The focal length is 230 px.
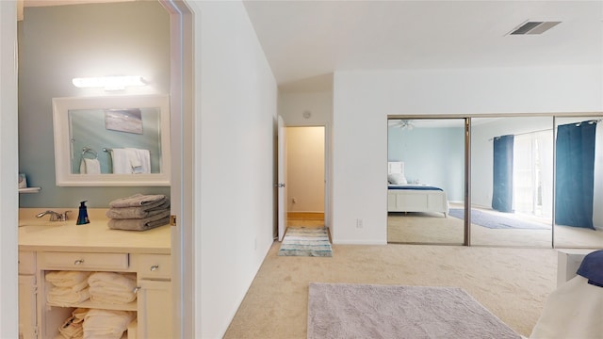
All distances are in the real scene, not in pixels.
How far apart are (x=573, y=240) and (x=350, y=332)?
3946 mm

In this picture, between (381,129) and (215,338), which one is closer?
(215,338)

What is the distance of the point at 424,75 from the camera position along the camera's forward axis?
339 cm

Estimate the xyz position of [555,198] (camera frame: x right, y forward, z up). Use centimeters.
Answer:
(357, 328, -40)

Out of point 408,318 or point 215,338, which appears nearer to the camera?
point 215,338

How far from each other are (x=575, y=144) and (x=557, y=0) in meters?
2.38

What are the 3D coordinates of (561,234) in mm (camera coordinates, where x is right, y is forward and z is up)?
(3705, 3336, -935)

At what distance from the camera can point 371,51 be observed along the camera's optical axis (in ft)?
9.37

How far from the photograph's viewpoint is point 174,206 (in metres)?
1.17

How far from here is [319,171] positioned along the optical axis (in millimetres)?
5379

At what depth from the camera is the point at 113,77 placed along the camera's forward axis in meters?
1.75

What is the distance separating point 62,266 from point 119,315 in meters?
0.41

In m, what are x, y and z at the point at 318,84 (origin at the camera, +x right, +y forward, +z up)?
(0.29, 3.92, 1.43)

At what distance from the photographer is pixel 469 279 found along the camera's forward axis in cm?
237

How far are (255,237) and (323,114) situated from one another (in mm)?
2664

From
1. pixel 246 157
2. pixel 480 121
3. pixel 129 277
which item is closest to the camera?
pixel 129 277

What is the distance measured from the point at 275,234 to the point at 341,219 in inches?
43.0

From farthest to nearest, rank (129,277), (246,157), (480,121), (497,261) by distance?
(480,121), (497,261), (246,157), (129,277)

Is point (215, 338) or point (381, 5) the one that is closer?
point (215, 338)

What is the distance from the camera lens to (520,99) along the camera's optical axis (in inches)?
129

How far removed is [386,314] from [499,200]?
2.99 meters

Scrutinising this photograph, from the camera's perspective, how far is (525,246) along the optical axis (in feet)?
10.9

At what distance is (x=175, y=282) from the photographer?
117 cm
